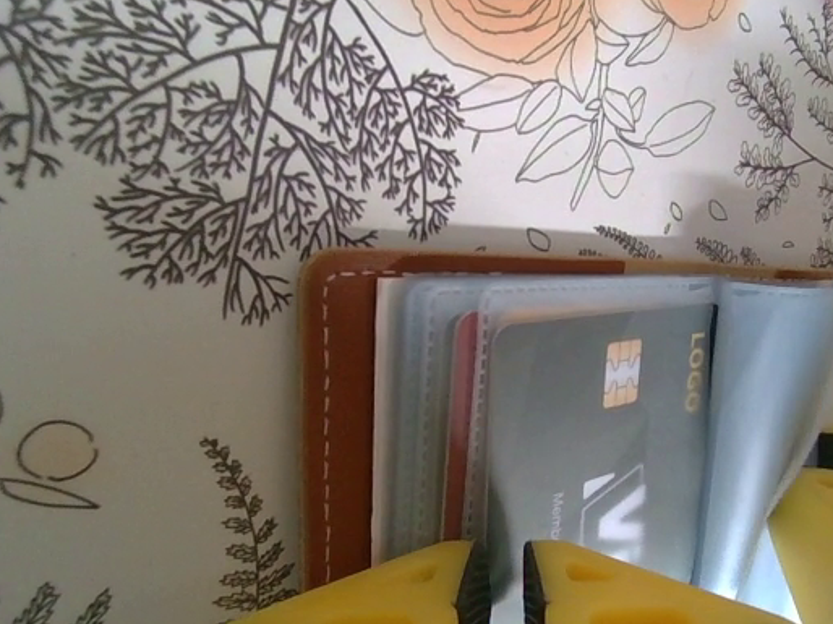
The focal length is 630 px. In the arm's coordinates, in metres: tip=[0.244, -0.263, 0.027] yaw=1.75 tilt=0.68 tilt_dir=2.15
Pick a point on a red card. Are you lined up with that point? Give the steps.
Red card: at (461, 417)
Where the gripper would land if lowered straight down: (494, 562)
Error right in the image ≈ -0.005 m
Error up in the image ≈ 0.023 m
Image right, in the arm's axes = (cos(yaw), sin(yaw)) = (cos(1.75), sin(1.75)) = (-0.178, 0.984)
Image up, in the arm's axes = (-sin(yaw), cos(yaw)) = (-0.984, -0.178)
Move = error right * image right + error up * image up = -0.005 * (-0.178, 0.984) + 0.023 * (-0.984, -0.178) = (-0.022, -0.009) m
Target = tip + move = (0.244, -0.263) + (-0.022, -0.009) = (0.222, -0.272) m
Length of the move = sqrt((-0.022)^2 + (-0.009)^2) = 0.024 m
Lined up (within 0.02 m)? 0.024 >= 0.02, so no
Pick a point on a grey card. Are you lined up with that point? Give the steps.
Grey card: at (590, 435)
Where the gripper would land if lowered straight down: (494, 562)
Error right in the image ≈ 0.018 m
Error up in the image ≈ 0.016 m
Image right, in the arm's axes = (cos(yaw), sin(yaw)) = (cos(1.75), sin(1.75)) = (-0.178, 0.984)
Image up, in the arm's axes = (-sin(yaw), cos(yaw)) = (-0.984, -0.178)
Move = error right * image right + error up * image up = 0.018 * (-0.178, 0.984) + 0.016 * (-0.984, -0.178) = (-0.019, 0.015) m
Target = tip + move = (0.244, -0.263) + (-0.019, 0.015) = (0.225, -0.248) m
Length of the move = sqrt((-0.019)^2 + 0.015^2) = 0.024 m
Lined up (within 0.02 m)? 0.024 >= 0.02, so no
